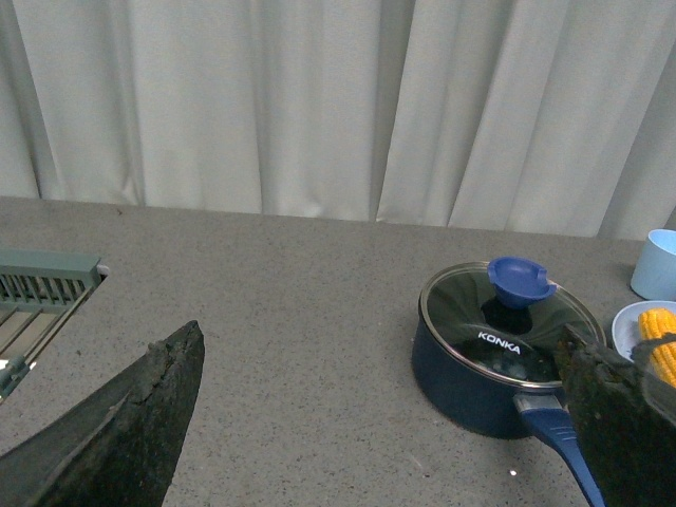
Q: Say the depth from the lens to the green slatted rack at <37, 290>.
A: 59.8 cm
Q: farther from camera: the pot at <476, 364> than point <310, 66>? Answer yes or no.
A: No
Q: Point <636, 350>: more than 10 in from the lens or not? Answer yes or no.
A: Yes
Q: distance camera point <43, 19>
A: 56.7 cm
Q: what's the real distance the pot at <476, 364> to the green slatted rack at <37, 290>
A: 60.1 cm
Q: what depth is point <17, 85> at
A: 63.8 cm
